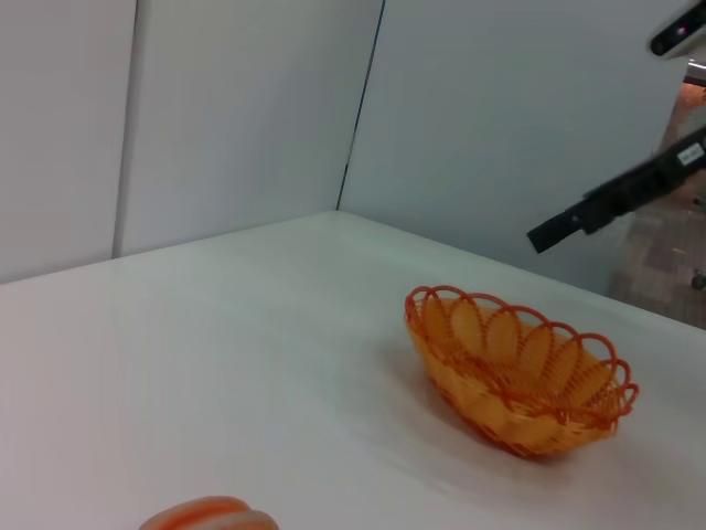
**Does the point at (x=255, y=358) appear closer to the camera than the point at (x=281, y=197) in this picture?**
yep

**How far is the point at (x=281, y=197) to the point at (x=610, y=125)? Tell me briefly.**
approx 0.38 m

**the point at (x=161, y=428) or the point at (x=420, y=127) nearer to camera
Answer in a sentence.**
That's the point at (x=161, y=428).

